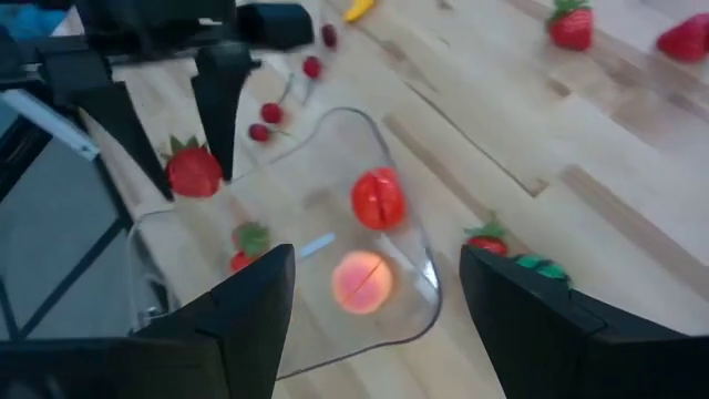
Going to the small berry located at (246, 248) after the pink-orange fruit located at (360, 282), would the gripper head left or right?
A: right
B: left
B: left
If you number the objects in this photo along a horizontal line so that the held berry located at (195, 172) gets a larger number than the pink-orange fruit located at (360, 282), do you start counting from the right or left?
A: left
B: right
B: right
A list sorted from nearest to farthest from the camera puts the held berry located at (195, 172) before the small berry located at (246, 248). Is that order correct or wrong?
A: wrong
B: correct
B: correct
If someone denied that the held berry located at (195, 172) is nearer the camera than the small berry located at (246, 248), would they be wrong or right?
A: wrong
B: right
A: wrong
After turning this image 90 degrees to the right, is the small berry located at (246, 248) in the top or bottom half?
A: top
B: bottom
A: top
